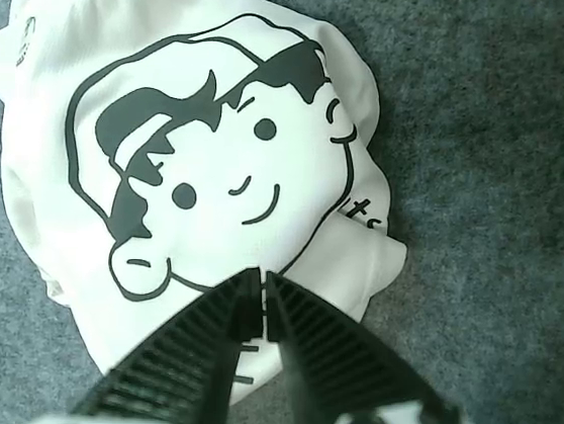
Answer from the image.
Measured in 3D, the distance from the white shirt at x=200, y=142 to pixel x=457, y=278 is 14.5 centimetres.
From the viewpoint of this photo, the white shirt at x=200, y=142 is 19.2 centimetres away.
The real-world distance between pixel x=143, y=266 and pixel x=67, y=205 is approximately 4.9 centimetres.
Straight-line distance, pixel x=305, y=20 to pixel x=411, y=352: 17.4 centimetres.
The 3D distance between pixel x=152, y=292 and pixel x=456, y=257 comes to 14.9 centimetres.
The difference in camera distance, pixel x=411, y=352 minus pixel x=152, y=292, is 5.5 centimetres.
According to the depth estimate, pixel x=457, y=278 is 23.3 centimetres from the camera.
